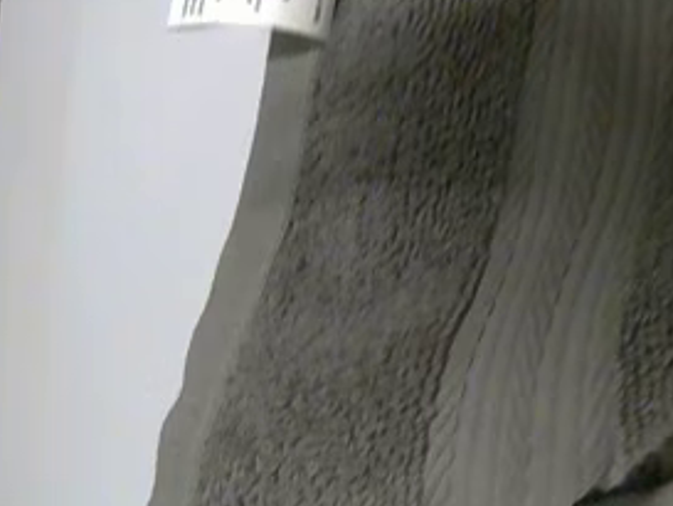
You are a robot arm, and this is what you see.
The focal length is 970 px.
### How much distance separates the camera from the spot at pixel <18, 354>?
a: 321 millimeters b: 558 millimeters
b: 558 millimeters

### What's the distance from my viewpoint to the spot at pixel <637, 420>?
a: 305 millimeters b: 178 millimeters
b: 178 millimeters

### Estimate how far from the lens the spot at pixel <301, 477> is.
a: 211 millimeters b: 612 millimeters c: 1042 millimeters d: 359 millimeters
a: 211 millimeters

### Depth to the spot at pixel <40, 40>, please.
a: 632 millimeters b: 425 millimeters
a: 632 millimeters

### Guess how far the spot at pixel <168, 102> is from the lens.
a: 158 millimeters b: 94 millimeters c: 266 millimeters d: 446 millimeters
d: 446 millimeters

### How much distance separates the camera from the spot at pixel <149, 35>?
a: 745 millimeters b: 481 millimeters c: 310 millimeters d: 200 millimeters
b: 481 millimeters

